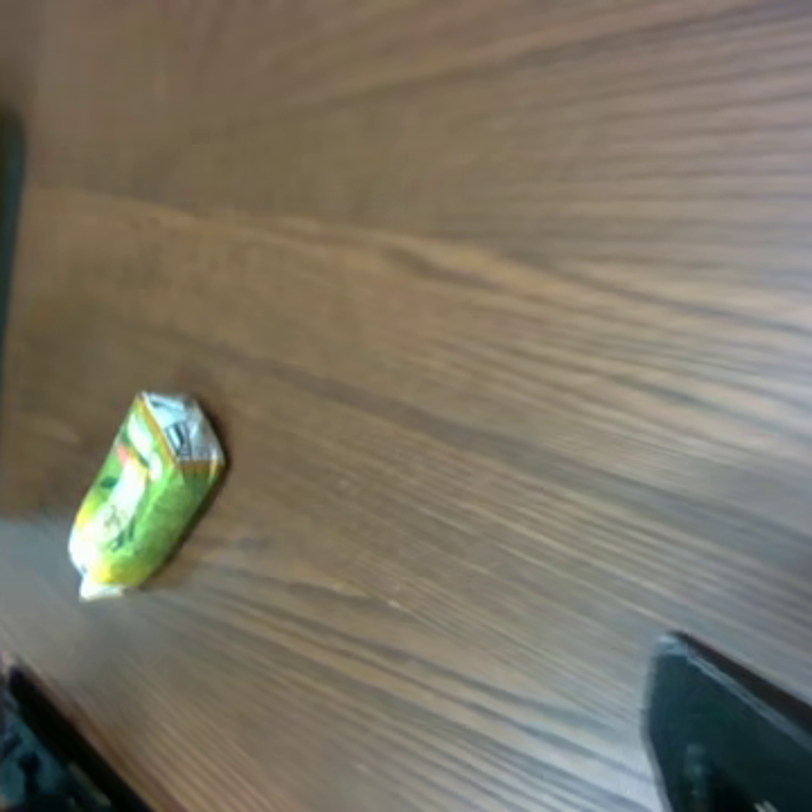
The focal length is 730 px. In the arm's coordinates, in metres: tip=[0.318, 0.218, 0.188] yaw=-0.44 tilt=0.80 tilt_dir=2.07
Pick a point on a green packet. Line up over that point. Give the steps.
Green packet: pixel (163, 463)
Where the gripper would land: (701, 511)
Gap right in the picture ~ -0.251 m
Gap up in the picture ~ 0.005 m
Picture right, in the arm's axes = (cos(yaw), sin(yaw)) = (cos(-0.44), sin(-0.44)) = (0.905, -0.426)
Picture up, in the arm's axes = (-sin(yaw), cos(yaw)) = (0.426, 0.905)
Move = gap right * picture right + gap up * picture up = -0.251 * (0.905, -0.426) + 0.005 * (0.426, 0.905) = (-0.225, 0.111) m
New position = tip + move = (0.318, 0.218) + (-0.225, 0.111) = (0.093, 0.329) m
Distance to move = sqrt((-0.225)**2 + 0.111**2) = 0.251 m
Lined up already (within 0.02 m)? 0.251 >= 0.02, so no
